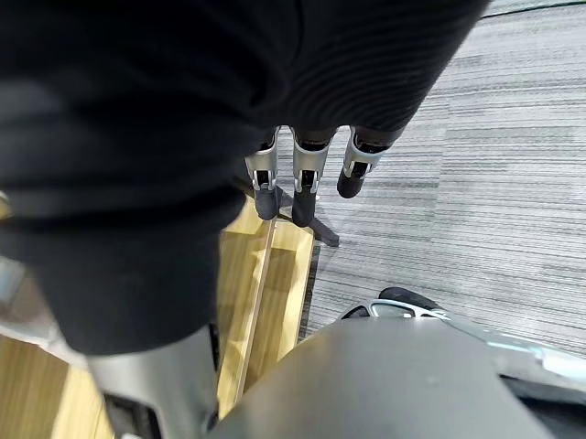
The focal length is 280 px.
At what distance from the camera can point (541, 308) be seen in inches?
16.86

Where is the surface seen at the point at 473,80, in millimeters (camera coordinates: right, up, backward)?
(357, 286, -513)

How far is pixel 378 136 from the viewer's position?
0.336 feet

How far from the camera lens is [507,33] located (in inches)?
19.74

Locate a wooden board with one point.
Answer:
(266,284)

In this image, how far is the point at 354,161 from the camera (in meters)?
0.138

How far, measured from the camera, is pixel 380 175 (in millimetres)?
551

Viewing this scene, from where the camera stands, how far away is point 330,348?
0.294 ft

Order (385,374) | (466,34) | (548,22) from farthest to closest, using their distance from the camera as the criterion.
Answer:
(548,22) > (385,374) > (466,34)

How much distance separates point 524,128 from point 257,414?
0.623 m

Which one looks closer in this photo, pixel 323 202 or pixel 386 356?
pixel 386 356

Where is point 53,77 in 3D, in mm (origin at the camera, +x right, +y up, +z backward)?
(-29, 20, -34)

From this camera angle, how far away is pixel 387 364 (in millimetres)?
84

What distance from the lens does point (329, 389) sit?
6.9 centimetres

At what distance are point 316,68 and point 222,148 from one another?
27 mm

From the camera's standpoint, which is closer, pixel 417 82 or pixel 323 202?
pixel 417 82

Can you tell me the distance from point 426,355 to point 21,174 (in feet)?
0.373

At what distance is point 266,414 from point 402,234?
0.490m
